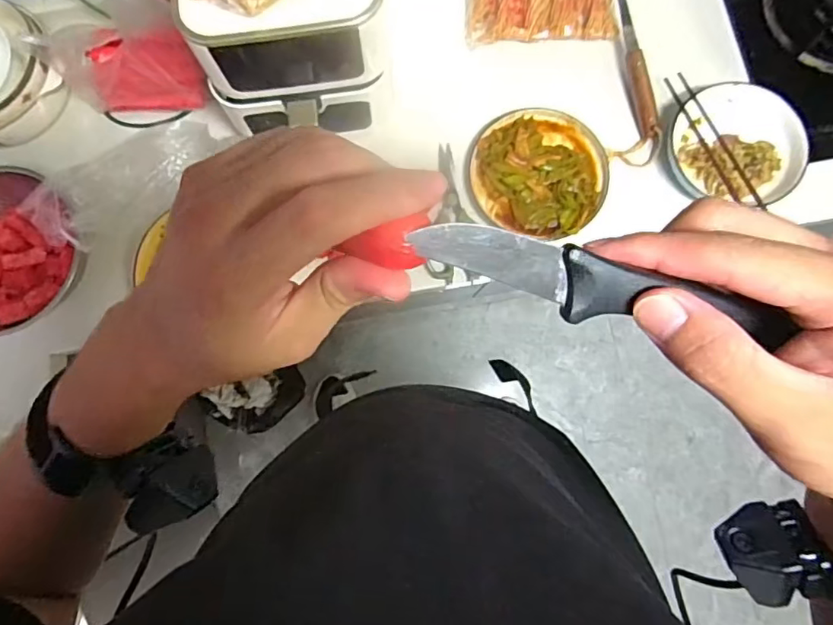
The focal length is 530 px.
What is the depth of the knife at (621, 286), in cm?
19.4
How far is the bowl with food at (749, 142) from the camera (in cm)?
79.1
